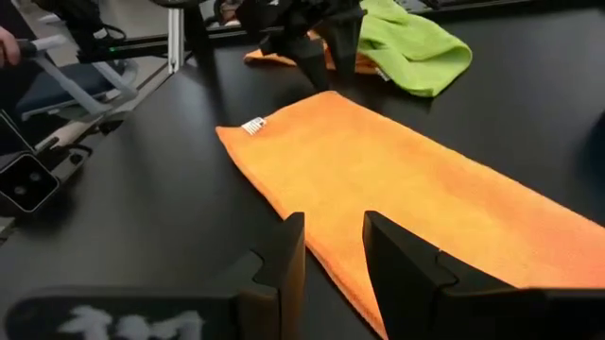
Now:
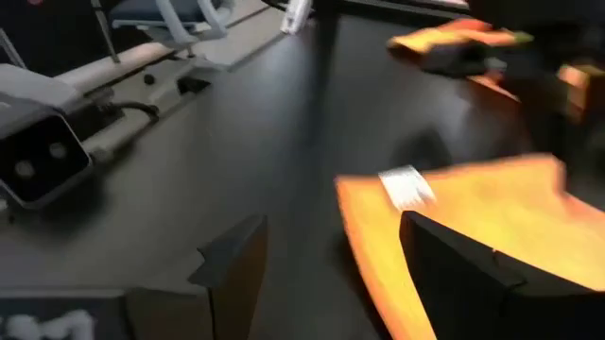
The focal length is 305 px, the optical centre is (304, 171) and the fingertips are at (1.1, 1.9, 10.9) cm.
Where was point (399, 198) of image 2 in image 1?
[252, 131]
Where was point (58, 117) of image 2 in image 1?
[30, 157]
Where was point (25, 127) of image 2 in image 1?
[12, 164]
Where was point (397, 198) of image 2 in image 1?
[251, 131]
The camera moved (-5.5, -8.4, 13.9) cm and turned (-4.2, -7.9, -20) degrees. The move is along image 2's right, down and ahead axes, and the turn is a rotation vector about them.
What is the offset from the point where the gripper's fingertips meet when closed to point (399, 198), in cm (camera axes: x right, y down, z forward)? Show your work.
In image 1: (252, 131)
Lens distortion: small
Without the rotation = (252, 131) rotated by (4.2, 7.9, 20) degrees = (314, 101)
Disparity in y = 101 - 198 = -97 px
Pixels from centre = 101 - 171 = -70 px
Depth = (focal length * move down - pixels from centre * move ahead) / disparity = (305 * (-8.4) - (-70) * 13.9) / (-97) = (-2562 - (-973)) / (-97) = -1589 / (-97) = 16.4 cm
Right of the camera = (x - centre x) * depth / focal length = (399 - 304) * 16.4 / 305 = 5.1 cm
Down from the camera = (y - centre y) * depth / focal length = (198 - 171) * 16.4 / 305 = 1.5 cm
From the fingertips = (right, down, depth) - fingertips = (5.1, 1.5, 16.4) - (1.1, 1.9, 10.9) = (4.0, -0.4, 5.5) cm
Between the fingers? no
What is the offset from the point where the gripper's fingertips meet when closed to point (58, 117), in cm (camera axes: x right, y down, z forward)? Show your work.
In image 1: (30, 157)
Lens distortion: small
Without the rotation = (30, 157) rotated by (4.2, 7.9, 20) degrees = (116, 59)
Disparity in x = 116 - 58 = 58 px
Pixels from centre = 116 - 304 = -188 px
Depth = (focal length * move right - pixels from centre * move ahead) / disparity = (305 * (-5.5) - (-188) * 13.9) / 58 = (-1677.5 - (-2613.2)) / 58 = 935.7 / 58 = 16.1 cm
Right of the camera ≈ -13.2 cm
Down from the camera ≈ -2.9 cm
From the fingertips = (right, down, depth) - fingertips = (-13.2, -2.9, 16.1) - (1.1, 1.9, 10.9) = (-14.3, -4.8, 5.2) cm
Between the fingers? no
